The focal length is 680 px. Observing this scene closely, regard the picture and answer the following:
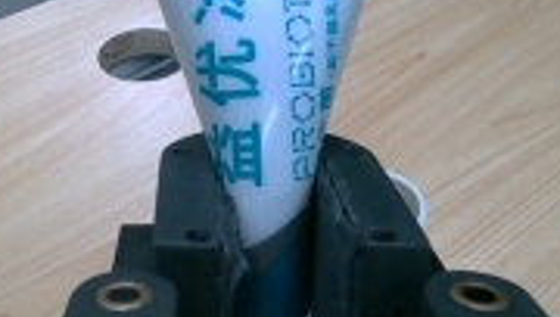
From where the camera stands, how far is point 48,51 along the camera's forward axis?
35.4 centimetres

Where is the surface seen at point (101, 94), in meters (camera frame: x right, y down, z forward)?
(-0.090, -0.032, 0.330)

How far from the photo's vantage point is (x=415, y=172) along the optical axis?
0.302 meters

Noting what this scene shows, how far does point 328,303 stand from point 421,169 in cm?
22.1

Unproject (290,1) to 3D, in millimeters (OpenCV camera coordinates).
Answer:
(1, -18, 80)

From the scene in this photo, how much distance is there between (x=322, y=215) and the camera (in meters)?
0.092

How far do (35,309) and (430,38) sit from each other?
253 mm

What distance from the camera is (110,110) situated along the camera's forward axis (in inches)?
12.64

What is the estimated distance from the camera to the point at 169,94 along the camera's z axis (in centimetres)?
33.3

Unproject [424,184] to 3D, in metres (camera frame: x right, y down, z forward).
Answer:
(0.060, 0.011, 0.297)

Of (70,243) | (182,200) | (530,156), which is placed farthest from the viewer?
(530,156)

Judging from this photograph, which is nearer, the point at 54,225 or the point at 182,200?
the point at 182,200

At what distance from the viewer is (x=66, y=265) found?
0.253 metres

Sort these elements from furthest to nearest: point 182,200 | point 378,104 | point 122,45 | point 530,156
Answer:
point 122,45 > point 378,104 > point 530,156 > point 182,200

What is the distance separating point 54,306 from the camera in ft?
0.786

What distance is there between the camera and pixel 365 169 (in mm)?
97

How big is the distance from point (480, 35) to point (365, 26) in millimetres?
62

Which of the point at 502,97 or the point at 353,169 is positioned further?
the point at 502,97

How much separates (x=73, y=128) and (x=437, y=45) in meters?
0.198

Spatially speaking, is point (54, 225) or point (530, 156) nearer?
point (54, 225)

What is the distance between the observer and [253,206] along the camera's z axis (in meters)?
0.091

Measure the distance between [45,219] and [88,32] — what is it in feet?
0.458
